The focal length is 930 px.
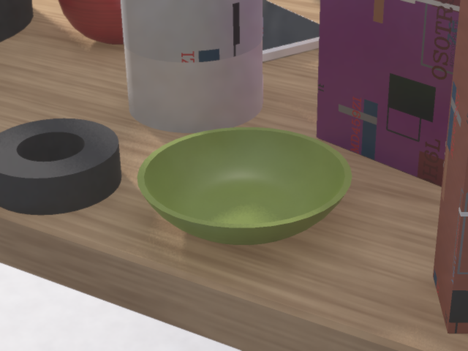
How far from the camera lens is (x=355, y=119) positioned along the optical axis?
1.512 feet

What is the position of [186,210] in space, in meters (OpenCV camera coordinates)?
(-0.021, 0.015, 0.413)

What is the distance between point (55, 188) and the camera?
0.415 m

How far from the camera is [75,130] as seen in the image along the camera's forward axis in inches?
17.91

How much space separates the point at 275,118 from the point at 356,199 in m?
0.098

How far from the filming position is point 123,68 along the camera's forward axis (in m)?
0.579

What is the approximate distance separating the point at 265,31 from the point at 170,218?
264 mm

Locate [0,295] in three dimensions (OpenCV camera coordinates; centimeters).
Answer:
(-48.0, 24.6, 190.8)

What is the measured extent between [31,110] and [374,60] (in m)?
0.201

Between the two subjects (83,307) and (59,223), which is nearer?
(59,223)

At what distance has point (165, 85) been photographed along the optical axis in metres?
0.484

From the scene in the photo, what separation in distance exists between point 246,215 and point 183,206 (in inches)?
1.13

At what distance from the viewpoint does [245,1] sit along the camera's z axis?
473mm

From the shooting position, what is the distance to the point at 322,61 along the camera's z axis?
46.4 cm

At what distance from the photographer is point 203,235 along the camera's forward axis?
1.232 ft

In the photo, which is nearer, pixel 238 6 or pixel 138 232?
pixel 138 232

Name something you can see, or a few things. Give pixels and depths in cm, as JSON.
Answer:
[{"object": "bowl", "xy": [244, 183], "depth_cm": 43.5}]

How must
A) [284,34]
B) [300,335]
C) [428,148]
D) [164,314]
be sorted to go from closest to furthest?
[300,335]
[164,314]
[428,148]
[284,34]
